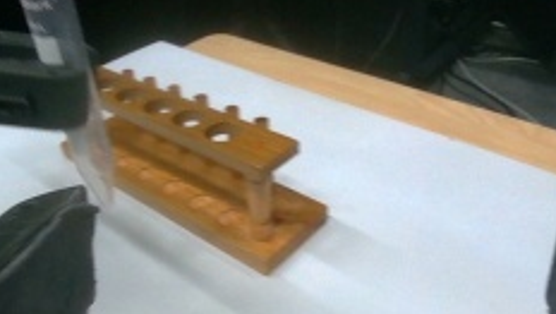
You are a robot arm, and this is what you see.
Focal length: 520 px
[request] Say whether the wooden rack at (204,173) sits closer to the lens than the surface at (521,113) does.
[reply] yes
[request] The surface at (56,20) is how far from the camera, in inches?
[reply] 7.2 inches
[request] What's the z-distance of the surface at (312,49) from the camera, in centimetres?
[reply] 176.2 centimetres
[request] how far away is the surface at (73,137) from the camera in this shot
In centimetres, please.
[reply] 20.1 centimetres
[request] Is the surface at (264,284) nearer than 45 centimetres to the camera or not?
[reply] yes
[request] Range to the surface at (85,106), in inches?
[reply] 7.7 inches
